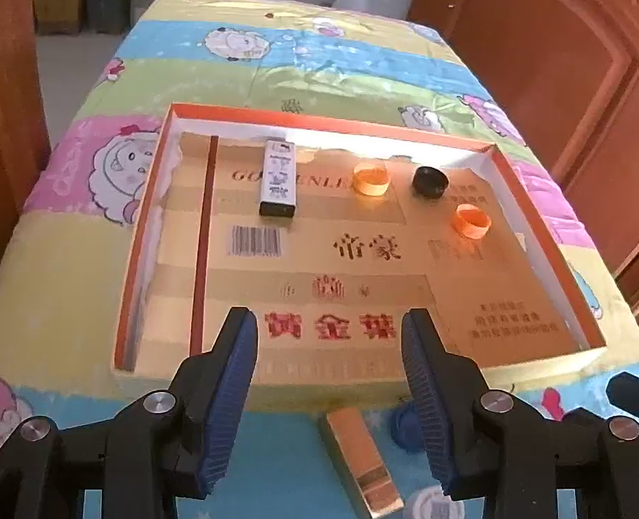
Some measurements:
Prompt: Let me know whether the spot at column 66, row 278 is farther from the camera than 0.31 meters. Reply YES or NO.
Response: NO

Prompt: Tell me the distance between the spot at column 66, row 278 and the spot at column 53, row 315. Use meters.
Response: approx 0.027 meters

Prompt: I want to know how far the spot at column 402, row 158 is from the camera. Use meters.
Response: The camera is 0.384 meters from the spot at column 402, row 158.

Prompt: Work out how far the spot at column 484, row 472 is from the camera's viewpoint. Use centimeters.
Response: Somewhere near 6.8 centimeters.

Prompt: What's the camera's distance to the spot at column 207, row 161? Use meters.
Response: 0.329 meters.

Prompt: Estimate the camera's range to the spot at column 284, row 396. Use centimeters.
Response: 20.8 centimeters.

